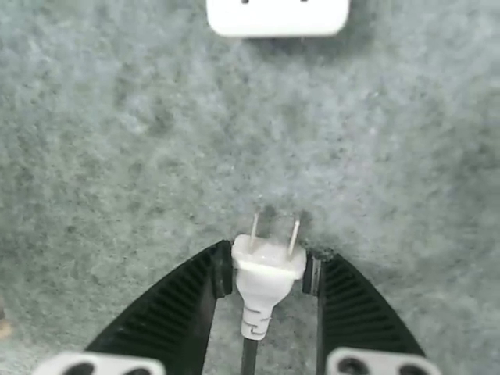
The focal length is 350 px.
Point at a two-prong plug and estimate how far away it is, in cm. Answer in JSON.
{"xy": [266, 273], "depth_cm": 11.9}
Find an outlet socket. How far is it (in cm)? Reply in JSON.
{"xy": [277, 17], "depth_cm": 8.4}
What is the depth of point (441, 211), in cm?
12.1
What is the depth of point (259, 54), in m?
0.105
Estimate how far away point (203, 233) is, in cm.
13.6
